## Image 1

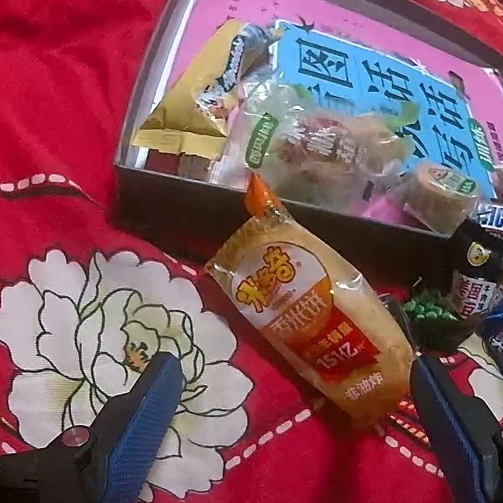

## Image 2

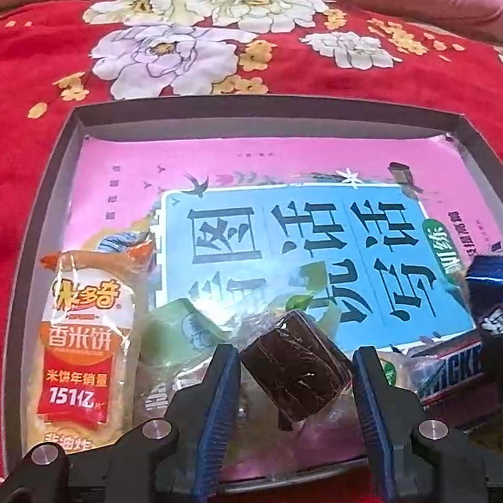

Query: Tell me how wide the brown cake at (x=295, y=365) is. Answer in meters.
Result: 0.025 m.
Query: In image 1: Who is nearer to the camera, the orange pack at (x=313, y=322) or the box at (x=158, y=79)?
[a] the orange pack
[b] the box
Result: a
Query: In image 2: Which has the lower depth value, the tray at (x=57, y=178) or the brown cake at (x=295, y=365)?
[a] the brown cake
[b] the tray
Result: a
